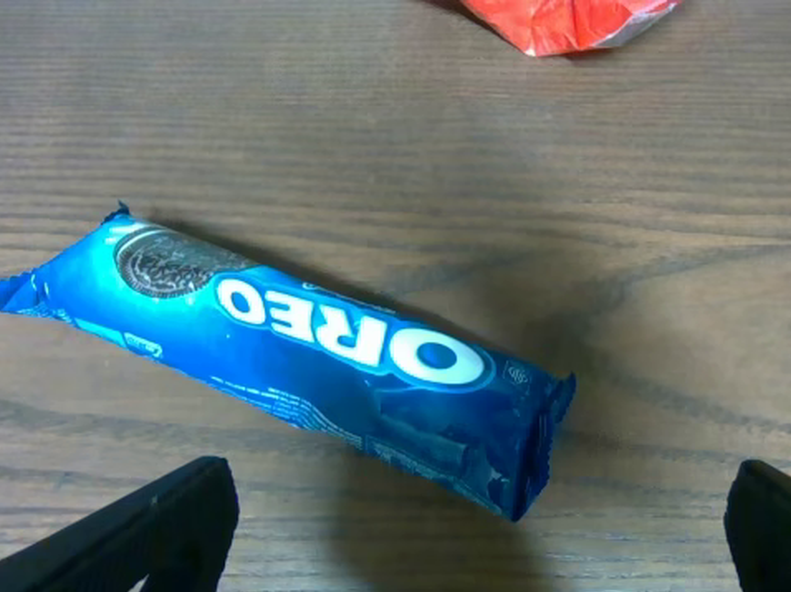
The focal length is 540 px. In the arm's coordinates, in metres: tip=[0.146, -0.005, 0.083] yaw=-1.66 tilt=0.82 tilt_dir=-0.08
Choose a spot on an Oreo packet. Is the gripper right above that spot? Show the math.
Oreo packet: pixel (449, 407)
Spot straight below the gripper: (475, 493)
Offset right in the image ~ -0.008 m
Offset up in the image ~ 0.023 m
Image right, in the arm's axes = (cos(yaw), sin(yaw)) = (cos(-1.66), sin(-1.66)) = (-0.089, -0.996)
Image up, in the arm's axes = (-sin(yaw), cos(yaw)) = (0.996, -0.089)
Move = offset right * image right + offset up * image up = -0.008 * (-0.089, -0.996) + 0.023 * (0.996, -0.089) = (0.024, 0.006) m
Target = tip + move = (0.146, -0.005) + (0.024, 0.006) = (0.170, 0.001) m
Distance to move = sqrt(0.024**2 + 0.006**2) = 0.025 m
Lined up (within 0.02 m)? 0.025 >= 0.02, so no
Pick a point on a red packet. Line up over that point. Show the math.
Red packet: pixel (611, 27)
Spot straight below the gripper: (475, 493)
Offset right in the image ~ 0.055 m
Offset up in the image ~ 0.181 m
Image right, in the arm's axes = (cos(yaw), sin(yaw)) = (cos(-1.66), sin(-1.66)) = (-0.089, -0.996)
Image up, in the arm's axes = (-sin(yaw), cos(yaw)) = (0.996, -0.089)
Move = offset right * image right + offset up * image up = 0.055 * (-0.089, -0.996) + 0.181 * (0.996, -0.089) = (0.175, -0.071) m
Target = tip + move = (0.146, -0.005) + (0.175, -0.071) = (0.321, -0.076) m
Distance to move = sqrt(0.175**2 + (-0.071)**2) = 0.189 m
Lined up to begin with (within 0.02 m)? 0.189 >= 0.02, so no
